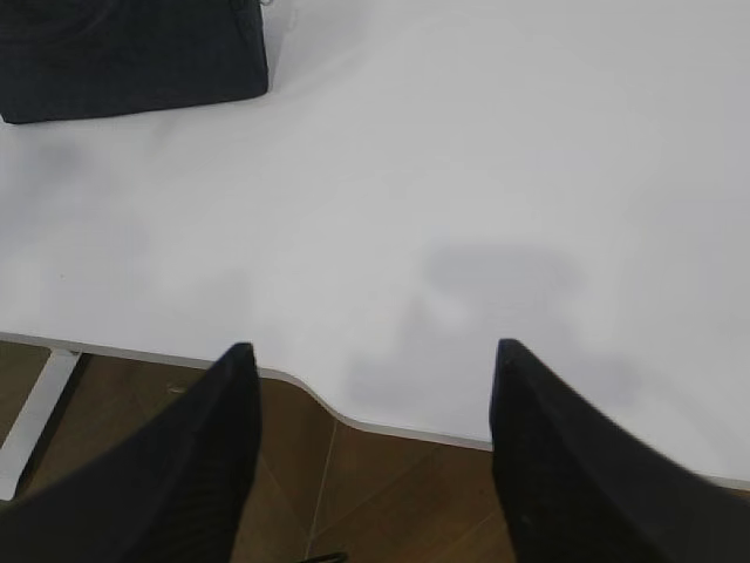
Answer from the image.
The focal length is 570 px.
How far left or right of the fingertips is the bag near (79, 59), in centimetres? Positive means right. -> -22.2
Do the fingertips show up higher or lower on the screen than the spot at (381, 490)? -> higher
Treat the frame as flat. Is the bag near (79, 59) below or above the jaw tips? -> above
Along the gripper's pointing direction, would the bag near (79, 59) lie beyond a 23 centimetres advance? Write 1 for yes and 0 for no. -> 1
